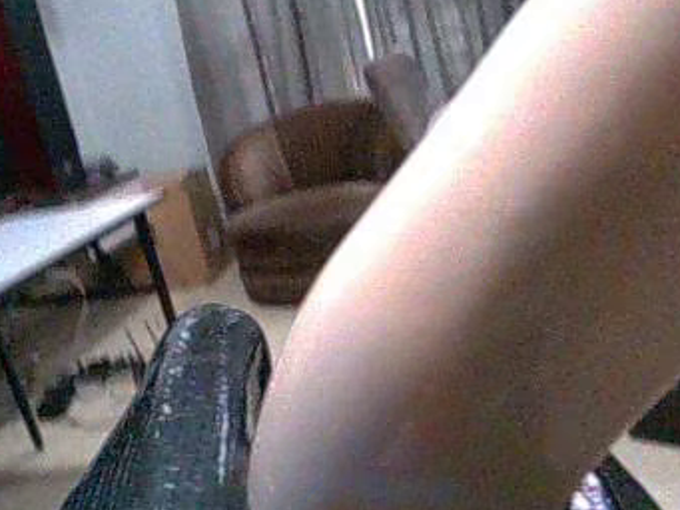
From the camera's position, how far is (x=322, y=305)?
0.199 feet

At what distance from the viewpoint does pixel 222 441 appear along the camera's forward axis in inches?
2.56

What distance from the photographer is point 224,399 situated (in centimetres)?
7.0

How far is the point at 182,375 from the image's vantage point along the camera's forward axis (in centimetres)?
7.3

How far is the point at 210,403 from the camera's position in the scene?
0.069 meters

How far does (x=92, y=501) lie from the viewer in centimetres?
6.1

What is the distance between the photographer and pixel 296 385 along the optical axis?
60 millimetres

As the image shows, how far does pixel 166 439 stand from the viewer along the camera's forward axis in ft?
0.212

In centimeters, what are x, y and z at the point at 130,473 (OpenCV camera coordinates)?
(-1.6, 1.7, 6.2)

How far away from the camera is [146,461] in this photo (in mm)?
62
